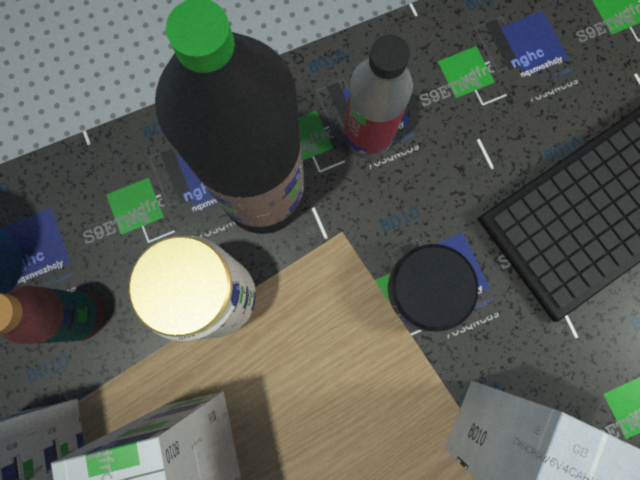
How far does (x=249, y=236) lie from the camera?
54.5cm

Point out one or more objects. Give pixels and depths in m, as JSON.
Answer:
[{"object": "can", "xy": [433, 288], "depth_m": 0.501}]

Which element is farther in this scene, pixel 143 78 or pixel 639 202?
pixel 143 78

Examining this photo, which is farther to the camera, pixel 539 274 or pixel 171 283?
pixel 539 274

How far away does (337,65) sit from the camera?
0.577 metres

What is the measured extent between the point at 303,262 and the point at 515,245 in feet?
0.710

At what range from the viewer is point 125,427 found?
1.306 ft

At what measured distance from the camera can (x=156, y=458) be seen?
0.988ft

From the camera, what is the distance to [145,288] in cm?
38.8

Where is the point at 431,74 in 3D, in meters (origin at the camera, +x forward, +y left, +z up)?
(0.576, -0.123, 0.183)

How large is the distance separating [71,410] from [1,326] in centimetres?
15.2

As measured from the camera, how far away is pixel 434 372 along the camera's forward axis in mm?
523

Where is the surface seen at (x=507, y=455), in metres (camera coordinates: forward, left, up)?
(0.374, -0.135, -0.155)

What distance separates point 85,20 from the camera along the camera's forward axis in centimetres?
155.6

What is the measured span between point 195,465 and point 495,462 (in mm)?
219

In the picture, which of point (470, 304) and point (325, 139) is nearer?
point (470, 304)

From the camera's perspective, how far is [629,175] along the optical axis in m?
0.541

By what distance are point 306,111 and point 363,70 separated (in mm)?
153
